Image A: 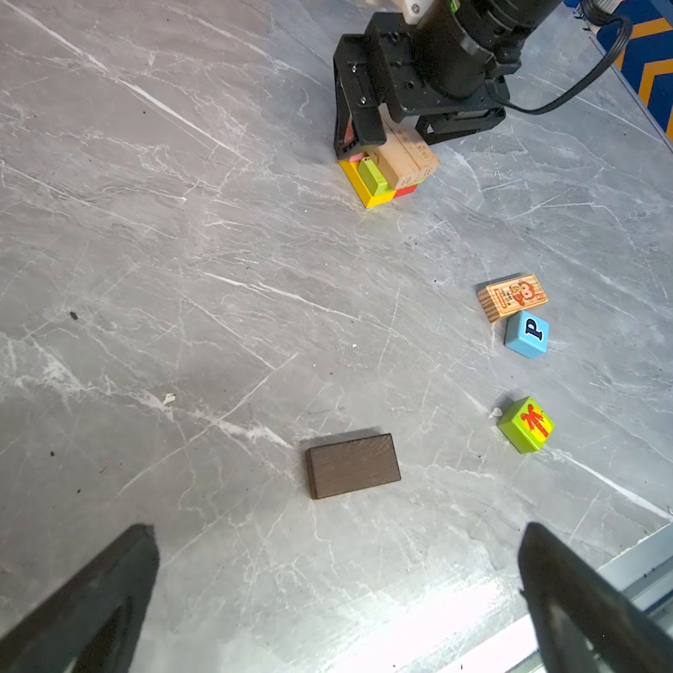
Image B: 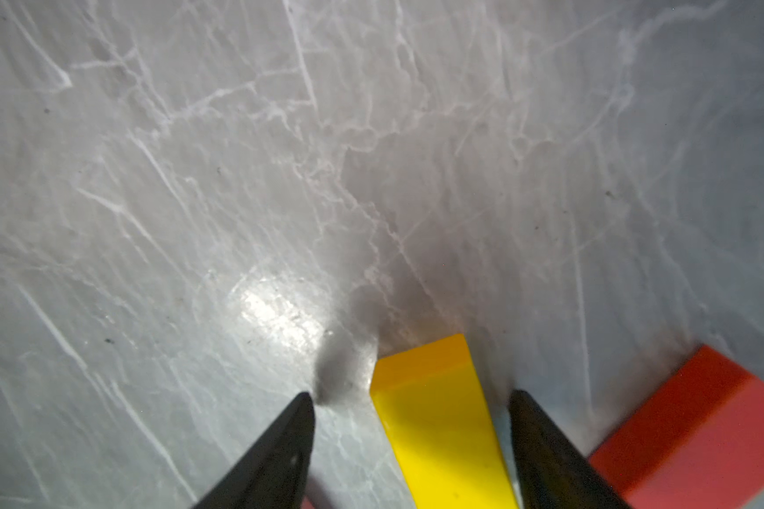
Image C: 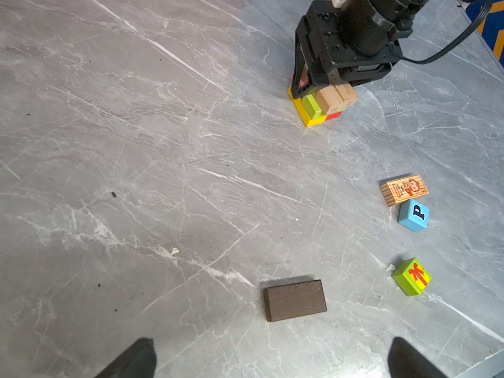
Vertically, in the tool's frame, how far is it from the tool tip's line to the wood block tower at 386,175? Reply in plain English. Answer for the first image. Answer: According to the wrist camera, the wood block tower at 386,175 sits relative to the claw's center line at 52 mm up.
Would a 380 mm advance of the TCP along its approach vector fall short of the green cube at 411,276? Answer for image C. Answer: no
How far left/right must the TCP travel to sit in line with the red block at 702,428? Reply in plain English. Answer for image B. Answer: Taken left-right from the claw, the red block at 702,428 is located 79 mm to the right.
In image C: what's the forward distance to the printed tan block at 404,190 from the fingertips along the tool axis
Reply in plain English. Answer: Ignoring sideways offset, the printed tan block at 404,190 is ahead of the fingertips along the gripper's axis by 238 mm.
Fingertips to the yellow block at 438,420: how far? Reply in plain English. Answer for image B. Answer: The yellow block at 438,420 sits 15 mm from the gripper's fingertips.
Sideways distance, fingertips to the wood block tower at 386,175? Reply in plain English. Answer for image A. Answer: Compared with the fingertips, the wood block tower at 386,175 sits off to the side by 45 mm to the right.
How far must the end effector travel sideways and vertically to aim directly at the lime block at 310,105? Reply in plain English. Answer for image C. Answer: The lateral and vertical move bringing the gripper in line with the lime block at 310,105 is 54 mm to the right and 61 mm up.
